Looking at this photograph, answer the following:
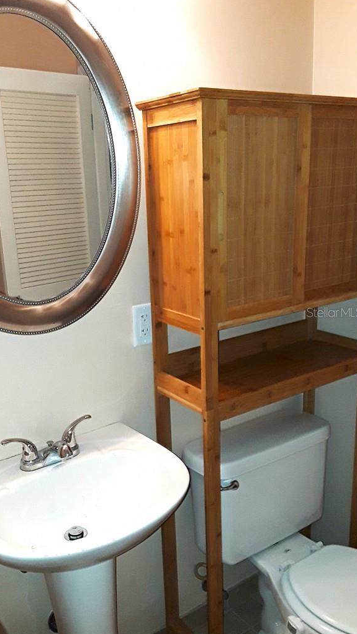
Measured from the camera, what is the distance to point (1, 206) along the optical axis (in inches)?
51.6

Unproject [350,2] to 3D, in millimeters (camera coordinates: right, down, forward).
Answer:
(550, -1007, 1749)

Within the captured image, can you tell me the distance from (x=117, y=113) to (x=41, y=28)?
262mm

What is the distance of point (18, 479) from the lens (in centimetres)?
135

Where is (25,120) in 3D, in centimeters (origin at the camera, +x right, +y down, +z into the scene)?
(-37, -47, 131)

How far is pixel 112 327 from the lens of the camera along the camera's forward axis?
1.58 metres

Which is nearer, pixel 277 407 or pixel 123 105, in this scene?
pixel 123 105

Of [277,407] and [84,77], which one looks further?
[277,407]

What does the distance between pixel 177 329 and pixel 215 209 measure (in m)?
0.50

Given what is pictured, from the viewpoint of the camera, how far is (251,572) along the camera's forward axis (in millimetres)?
2190

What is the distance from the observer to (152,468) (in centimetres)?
143

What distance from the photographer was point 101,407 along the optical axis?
63.3 inches

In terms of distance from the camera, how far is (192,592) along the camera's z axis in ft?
6.52

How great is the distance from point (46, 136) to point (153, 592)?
58.9 inches

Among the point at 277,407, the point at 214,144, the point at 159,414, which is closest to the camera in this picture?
the point at 214,144

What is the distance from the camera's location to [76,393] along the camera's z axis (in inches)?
60.9

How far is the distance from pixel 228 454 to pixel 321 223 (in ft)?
2.47

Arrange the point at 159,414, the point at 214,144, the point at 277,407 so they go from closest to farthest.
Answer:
the point at 214,144 → the point at 159,414 → the point at 277,407

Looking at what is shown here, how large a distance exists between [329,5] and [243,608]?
2.16m

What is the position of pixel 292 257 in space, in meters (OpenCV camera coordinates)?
(0.32, -0.17, 1.55)

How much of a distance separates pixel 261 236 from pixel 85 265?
48cm

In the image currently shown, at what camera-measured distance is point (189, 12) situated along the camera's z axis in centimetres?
155
